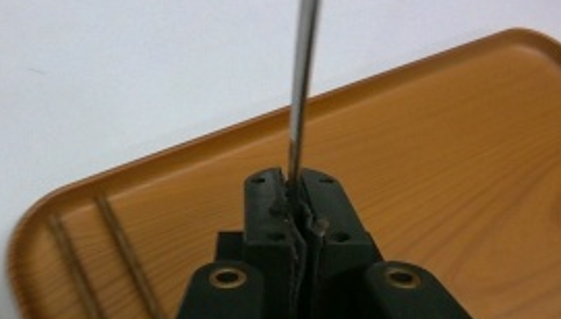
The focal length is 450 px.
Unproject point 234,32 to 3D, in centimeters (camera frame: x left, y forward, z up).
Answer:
(3.0, 29.5, 8.2)

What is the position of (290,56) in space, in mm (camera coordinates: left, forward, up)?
(-6, 294, 65)

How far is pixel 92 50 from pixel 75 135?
62mm

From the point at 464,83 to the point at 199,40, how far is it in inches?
6.94

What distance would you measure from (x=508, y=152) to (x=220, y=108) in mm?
177

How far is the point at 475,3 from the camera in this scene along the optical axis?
14.82 inches

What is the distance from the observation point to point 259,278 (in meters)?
0.073

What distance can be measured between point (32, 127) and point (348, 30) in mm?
213

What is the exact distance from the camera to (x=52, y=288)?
6.99 inches

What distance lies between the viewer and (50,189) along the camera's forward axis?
8.08 inches

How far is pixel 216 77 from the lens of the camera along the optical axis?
26.9 cm

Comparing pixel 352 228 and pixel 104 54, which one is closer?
pixel 352 228

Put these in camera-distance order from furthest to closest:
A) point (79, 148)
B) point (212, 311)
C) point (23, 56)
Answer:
point (23, 56) → point (79, 148) → point (212, 311)

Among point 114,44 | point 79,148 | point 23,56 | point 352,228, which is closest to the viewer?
point 352,228

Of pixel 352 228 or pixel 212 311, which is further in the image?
pixel 352 228

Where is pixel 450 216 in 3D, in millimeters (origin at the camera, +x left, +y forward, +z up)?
(-91, 247, -31)

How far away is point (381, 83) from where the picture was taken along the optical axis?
0.288 meters

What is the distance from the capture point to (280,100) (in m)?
0.270

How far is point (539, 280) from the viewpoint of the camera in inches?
9.32

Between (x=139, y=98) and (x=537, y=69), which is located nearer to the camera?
(x=139, y=98)

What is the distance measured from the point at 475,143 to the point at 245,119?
140mm

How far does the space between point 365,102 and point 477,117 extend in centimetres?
7.5

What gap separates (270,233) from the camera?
3.30 inches
